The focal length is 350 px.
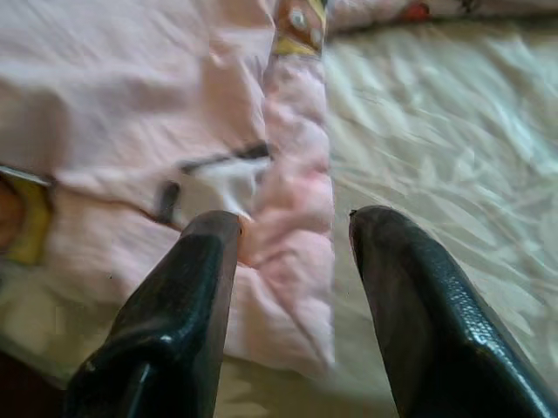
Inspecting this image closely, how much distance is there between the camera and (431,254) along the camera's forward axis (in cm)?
6.8

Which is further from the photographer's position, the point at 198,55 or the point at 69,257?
the point at 198,55

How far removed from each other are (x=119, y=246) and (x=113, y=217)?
0.61 inches

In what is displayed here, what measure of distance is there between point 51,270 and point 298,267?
0.131m

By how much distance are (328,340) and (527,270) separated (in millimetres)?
135

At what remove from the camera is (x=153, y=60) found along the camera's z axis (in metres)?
0.205

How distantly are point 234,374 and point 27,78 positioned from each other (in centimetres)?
17.7

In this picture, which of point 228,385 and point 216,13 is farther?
point 216,13

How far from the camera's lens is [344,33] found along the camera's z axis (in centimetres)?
30.1

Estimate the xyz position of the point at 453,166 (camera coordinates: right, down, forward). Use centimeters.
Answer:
(12.3, -2.8, 24.1)

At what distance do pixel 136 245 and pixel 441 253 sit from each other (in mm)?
142

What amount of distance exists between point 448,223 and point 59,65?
23.6cm

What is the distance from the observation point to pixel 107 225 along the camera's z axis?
0.172 metres

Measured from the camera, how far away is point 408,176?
0.232m

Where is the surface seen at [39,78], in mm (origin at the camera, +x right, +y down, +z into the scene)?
(-114, -62, 168)

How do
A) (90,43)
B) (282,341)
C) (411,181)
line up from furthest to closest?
(411,181) → (90,43) → (282,341)

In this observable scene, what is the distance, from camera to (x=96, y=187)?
173 millimetres

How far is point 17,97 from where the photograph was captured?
163 mm

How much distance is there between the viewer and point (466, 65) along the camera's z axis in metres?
0.298

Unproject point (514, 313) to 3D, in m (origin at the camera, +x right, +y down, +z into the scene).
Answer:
(0.133, 0.060, 0.193)

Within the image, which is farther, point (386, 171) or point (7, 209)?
point (386, 171)

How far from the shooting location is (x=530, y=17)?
0.343 m

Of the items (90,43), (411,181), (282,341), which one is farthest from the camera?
(411,181)
